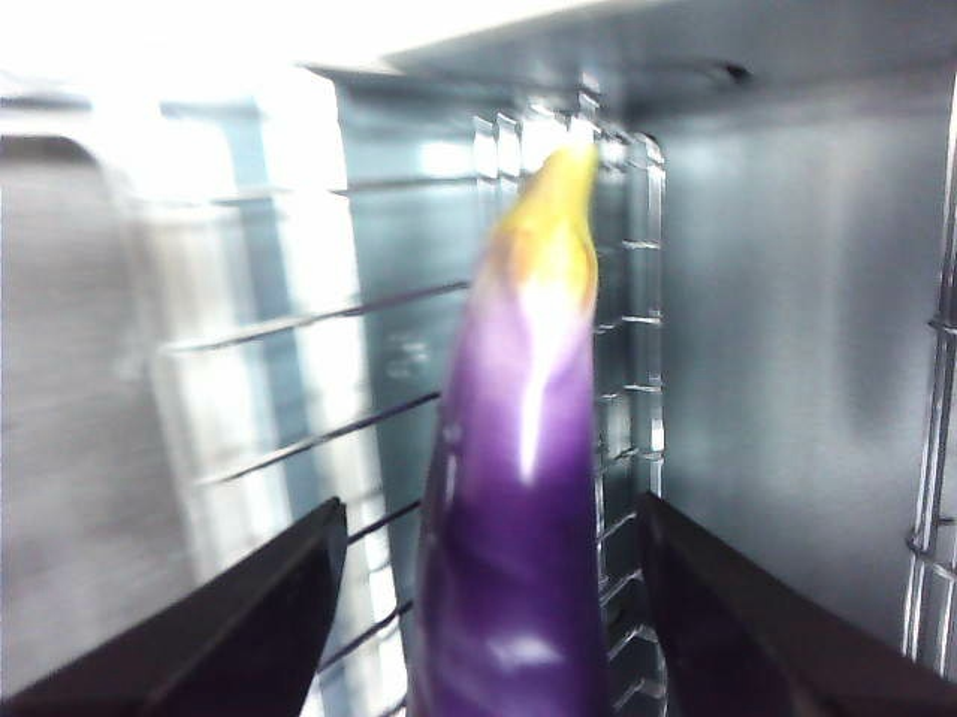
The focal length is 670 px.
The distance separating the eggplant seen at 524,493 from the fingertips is 0.027 m.
